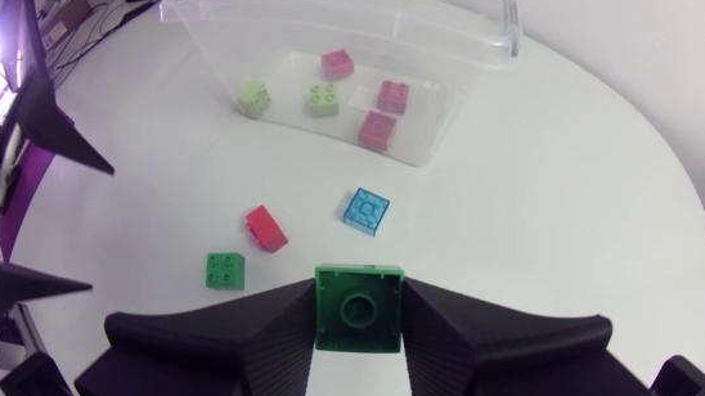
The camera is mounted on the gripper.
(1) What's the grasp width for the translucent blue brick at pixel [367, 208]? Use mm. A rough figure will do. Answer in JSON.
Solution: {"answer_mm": 30}
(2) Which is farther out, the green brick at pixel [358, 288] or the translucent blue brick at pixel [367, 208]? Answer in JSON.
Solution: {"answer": "translucent blue brick"}
